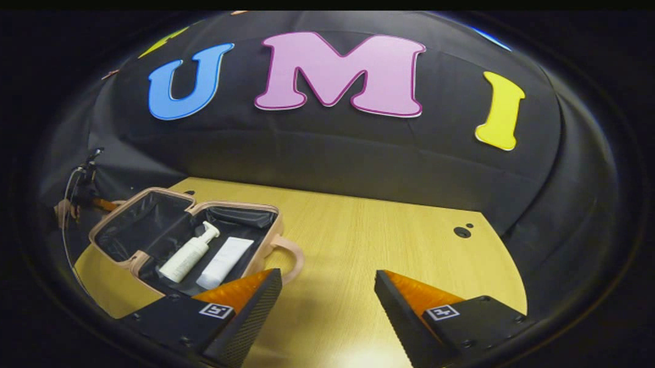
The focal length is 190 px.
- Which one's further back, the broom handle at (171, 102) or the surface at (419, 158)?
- Not in view.
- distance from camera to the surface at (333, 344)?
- ~15.5 cm.
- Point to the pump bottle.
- (187, 259)
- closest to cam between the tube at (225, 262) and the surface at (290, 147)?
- The tube at (225, 262).
